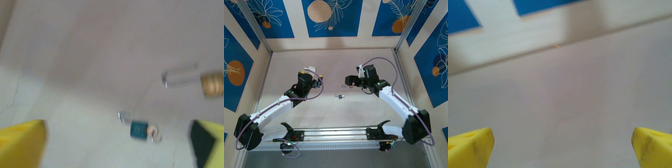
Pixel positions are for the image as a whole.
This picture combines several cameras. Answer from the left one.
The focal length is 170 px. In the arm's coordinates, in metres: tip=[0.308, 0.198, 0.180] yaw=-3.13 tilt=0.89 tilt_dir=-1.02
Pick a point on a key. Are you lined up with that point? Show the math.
Key: pixel (139, 129)
Spot straight below the gripper: (185, 120)
Gap right in the picture ~ -0.067 m
Gap up in the picture ~ -0.015 m
Picture right, in the arm's axes = (cos(yaw), sin(yaw)) = (cos(-3.13), sin(-3.13)) = (-1.000, -0.012)
Picture up, in the arm's axes = (-sin(yaw), cos(yaw)) = (0.012, -1.000)
Move = gap right * picture right + gap up * picture up = -0.067 * (-1.000, -0.012) + (-0.015) * (0.012, -1.000) = (0.067, 0.016) m
Target = tip + move = (0.308, 0.198) + (0.067, 0.016) = (0.375, 0.214) m
Distance to move = sqrt(0.067**2 + 0.016**2) = 0.069 m
Lined up (within 0.02 m)? 0.069 >= 0.02, so no
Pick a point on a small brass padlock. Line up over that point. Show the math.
Small brass padlock: pixel (212, 84)
Spot straight below the gripper: (185, 120)
Gap right in the picture ~ 0.040 m
Gap up in the picture ~ 0.045 m
Picture right, in the arm's axes = (cos(yaw), sin(yaw)) = (cos(-3.13), sin(-3.13)) = (-1.000, -0.012)
Picture up, in the arm's axes = (-sin(yaw), cos(yaw)) = (0.012, -1.000)
Move = gap right * picture right + gap up * picture up = 0.040 * (-1.000, -0.012) + 0.045 * (0.012, -1.000) = (-0.039, -0.045) m
Target = tip + move = (0.308, 0.198) + (-0.039, -0.045) = (0.269, 0.153) m
Distance to move = sqrt((-0.039)**2 + (-0.045)**2) = 0.060 m
Lined up before the move (within 0.02 m)? 0.060 >= 0.02, so no
